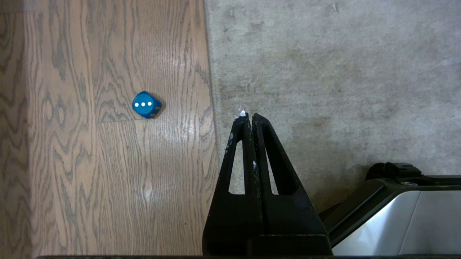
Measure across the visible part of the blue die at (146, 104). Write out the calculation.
Real size ~ 5.1 cm
Opposite edges: (139, 114), (153, 96)
Size in the image = sqrt((153 - 139)**2 + (114 - 96)**2) = 23 px
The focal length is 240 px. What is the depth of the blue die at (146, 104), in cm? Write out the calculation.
Depth = focal length * real size / size in the image = 240 * 5.1 / 23 = 53.2 cm
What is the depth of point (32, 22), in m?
0.576
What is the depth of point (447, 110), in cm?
55.5
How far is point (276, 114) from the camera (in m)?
0.562
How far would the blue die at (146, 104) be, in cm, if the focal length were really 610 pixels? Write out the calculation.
Depth = focal length * real size / size in the image = 610 * 5.1 / 23 = 135.3 cm
